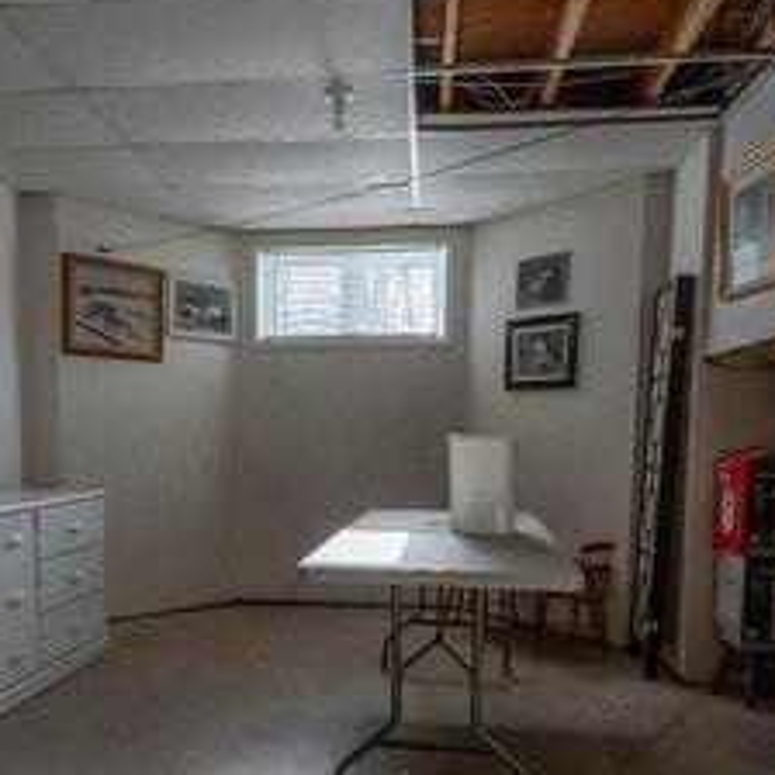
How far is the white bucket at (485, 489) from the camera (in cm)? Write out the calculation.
Endpoints: (480, 434), (481, 534)
Actual size ≈ 37.2 cm
Size in pixels = √((481 − 480)² + (534 − 434)²) = 100 px
Focal length ≈ 830 px
Distance from the camera = focal length × actual size ÷ size in pixels = 830 × 37.2 ÷ 100 = 308.8 cm
